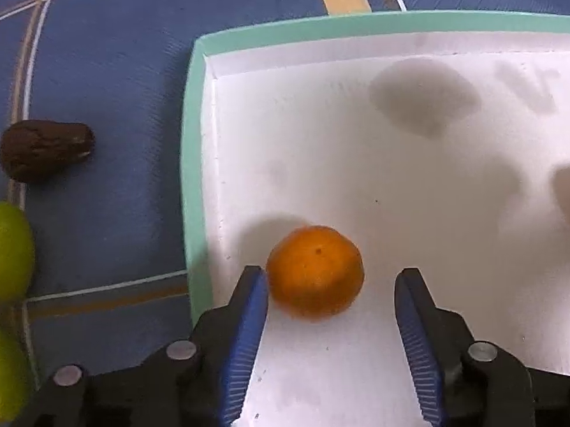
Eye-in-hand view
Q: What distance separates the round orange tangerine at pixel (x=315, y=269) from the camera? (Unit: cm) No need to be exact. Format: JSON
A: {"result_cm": 13}
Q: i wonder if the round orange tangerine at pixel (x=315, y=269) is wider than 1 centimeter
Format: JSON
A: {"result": true}
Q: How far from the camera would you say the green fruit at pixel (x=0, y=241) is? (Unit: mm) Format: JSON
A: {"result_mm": 127}
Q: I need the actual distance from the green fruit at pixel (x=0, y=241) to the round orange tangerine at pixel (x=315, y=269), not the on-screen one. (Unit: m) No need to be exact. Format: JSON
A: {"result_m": 0.14}
